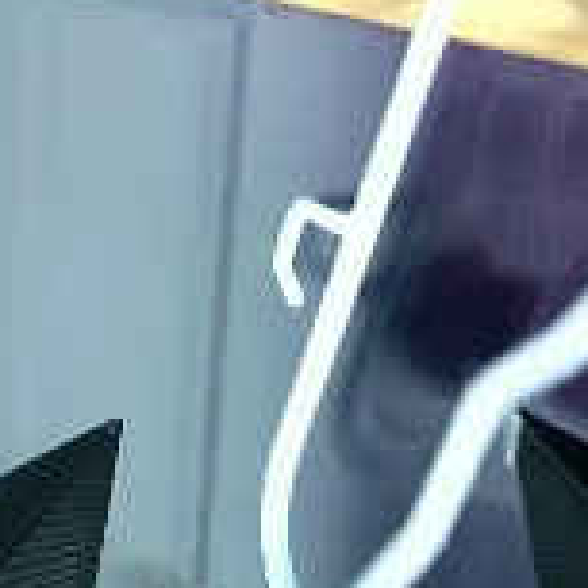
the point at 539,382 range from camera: 200 mm
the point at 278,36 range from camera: 211 mm
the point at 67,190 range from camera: 244 mm
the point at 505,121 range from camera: 193 mm
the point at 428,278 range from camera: 206 mm
